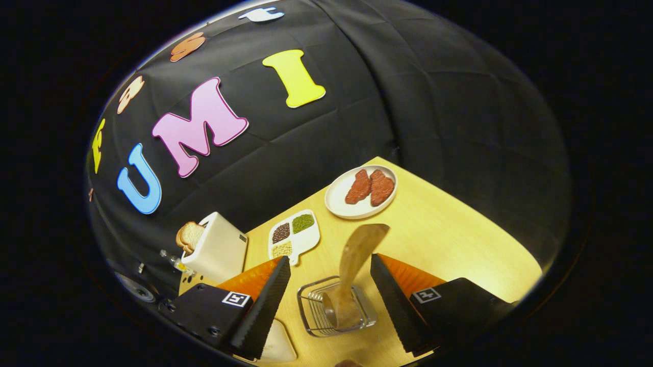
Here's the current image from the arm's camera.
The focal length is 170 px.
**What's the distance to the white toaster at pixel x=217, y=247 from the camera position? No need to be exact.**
Depth: 0.35 m.

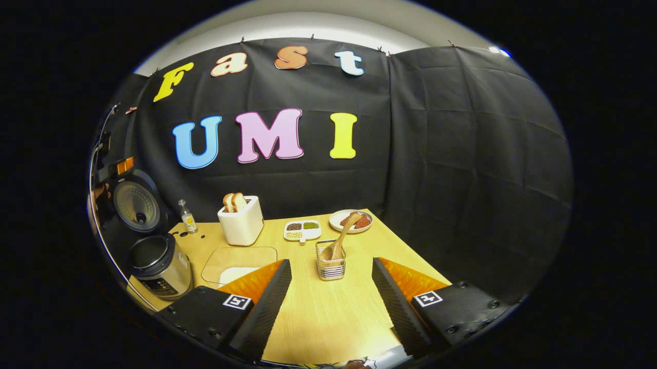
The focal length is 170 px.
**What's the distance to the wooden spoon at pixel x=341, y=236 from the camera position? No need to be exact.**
Depth: 0.44 m.

